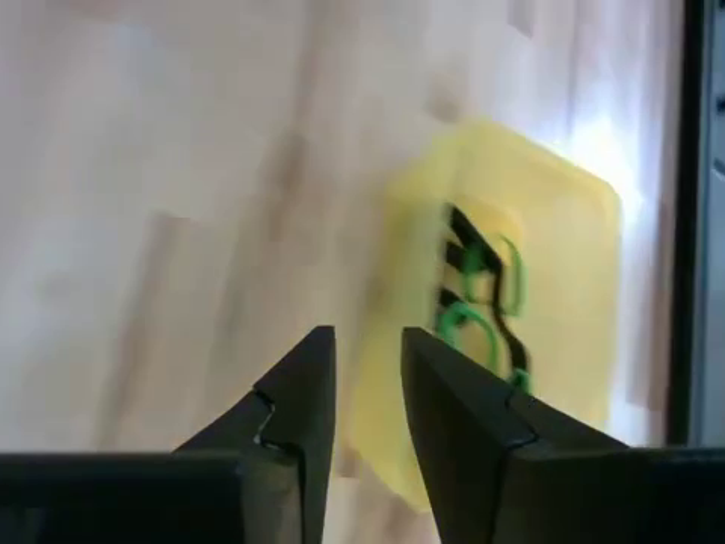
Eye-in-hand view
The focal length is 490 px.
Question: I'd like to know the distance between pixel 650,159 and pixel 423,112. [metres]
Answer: 0.236 m.

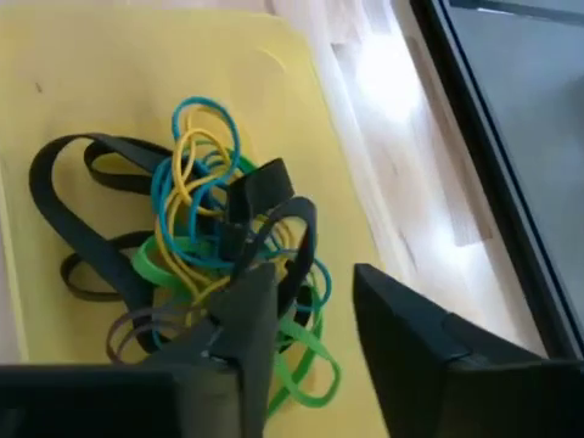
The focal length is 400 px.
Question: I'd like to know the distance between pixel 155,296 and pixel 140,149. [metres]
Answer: 0.065 m.

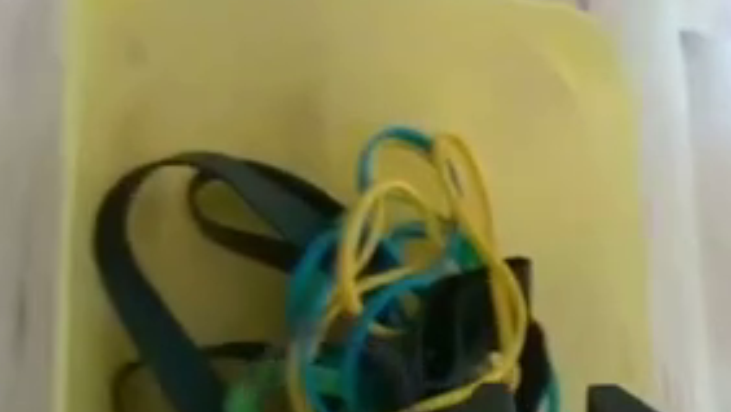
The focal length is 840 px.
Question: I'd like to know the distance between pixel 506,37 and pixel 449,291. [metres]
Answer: 0.102 m.

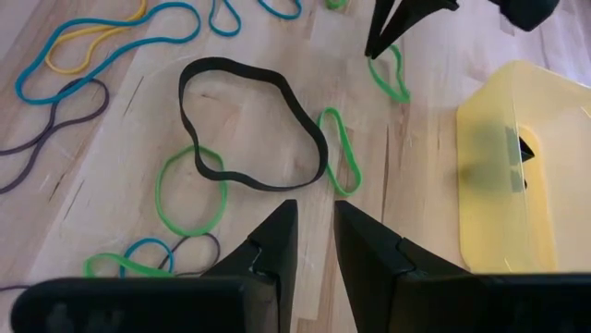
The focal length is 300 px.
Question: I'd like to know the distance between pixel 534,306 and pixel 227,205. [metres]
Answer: 0.194 m.

